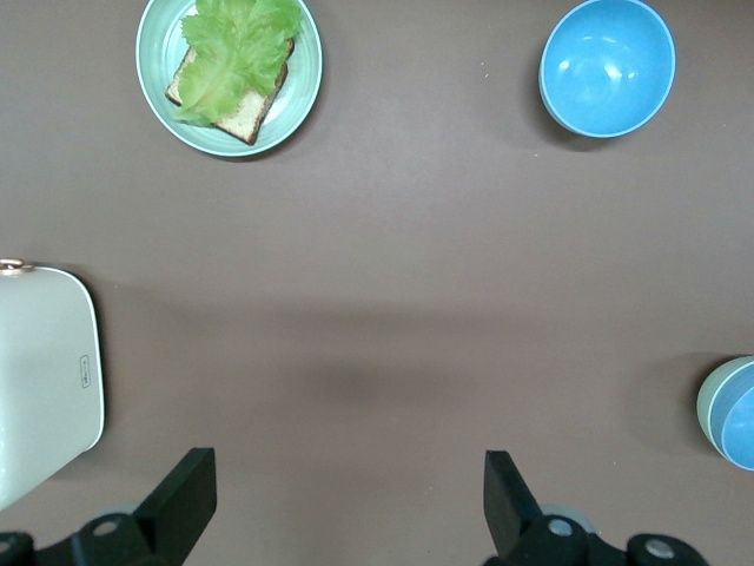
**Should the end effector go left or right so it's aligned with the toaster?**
left

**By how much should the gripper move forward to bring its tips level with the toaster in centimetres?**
29.4

